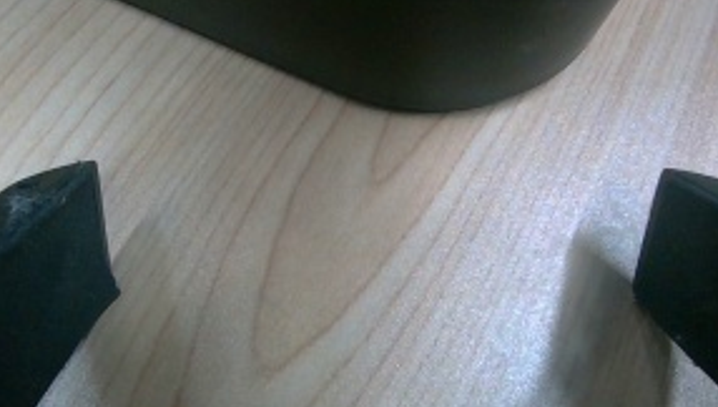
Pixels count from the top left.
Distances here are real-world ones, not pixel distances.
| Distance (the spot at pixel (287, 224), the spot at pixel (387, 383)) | 3.2 centimetres |
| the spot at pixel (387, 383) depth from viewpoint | 9.1 centimetres |
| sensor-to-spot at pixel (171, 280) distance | 9.5 centimetres |
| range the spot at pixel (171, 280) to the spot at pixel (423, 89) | 5.7 centimetres |
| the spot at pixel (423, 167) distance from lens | 10.6 centimetres |
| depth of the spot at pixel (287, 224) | 10.0 centimetres |
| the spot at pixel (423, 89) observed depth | 10.1 centimetres |
